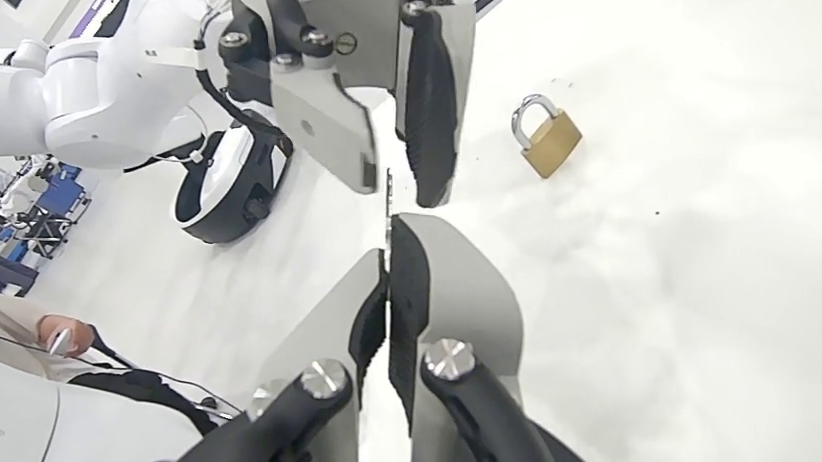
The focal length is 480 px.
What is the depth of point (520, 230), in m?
0.367
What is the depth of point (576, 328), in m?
0.293
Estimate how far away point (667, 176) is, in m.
0.303
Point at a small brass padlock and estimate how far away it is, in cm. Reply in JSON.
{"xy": [553, 140], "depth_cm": 36.3}
